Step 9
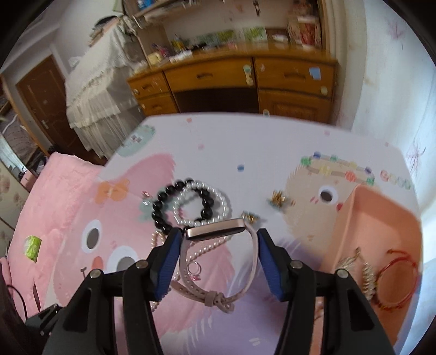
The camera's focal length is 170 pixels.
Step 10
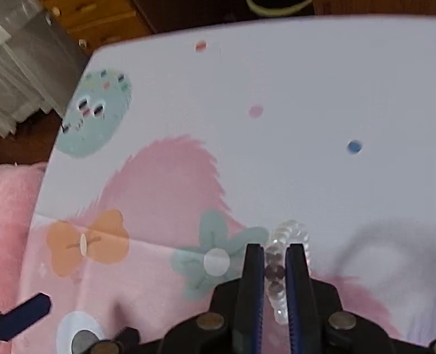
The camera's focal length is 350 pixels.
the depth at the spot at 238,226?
Approx. 25.8 centimetres

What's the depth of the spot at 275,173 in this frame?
Approx. 26.3 centimetres

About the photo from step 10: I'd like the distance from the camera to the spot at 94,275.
Approx. 29.1 centimetres

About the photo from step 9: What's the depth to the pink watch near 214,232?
Approx. 11.3 centimetres

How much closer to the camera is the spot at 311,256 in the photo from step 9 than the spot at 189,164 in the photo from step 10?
14.5 centimetres

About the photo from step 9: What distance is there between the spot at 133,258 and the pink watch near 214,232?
Approx. 15.8 centimetres

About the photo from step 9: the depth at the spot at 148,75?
Approx. 75.2 centimetres

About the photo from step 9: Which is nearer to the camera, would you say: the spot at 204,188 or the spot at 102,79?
The spot at 204,188

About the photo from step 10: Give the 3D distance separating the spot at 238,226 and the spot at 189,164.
Approx. 7.3 centimetres

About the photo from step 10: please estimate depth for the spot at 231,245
Approx. 25.4 centimetres

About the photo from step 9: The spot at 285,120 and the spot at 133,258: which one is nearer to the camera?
The spot at 133,258

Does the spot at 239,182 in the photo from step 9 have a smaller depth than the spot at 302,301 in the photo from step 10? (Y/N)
N

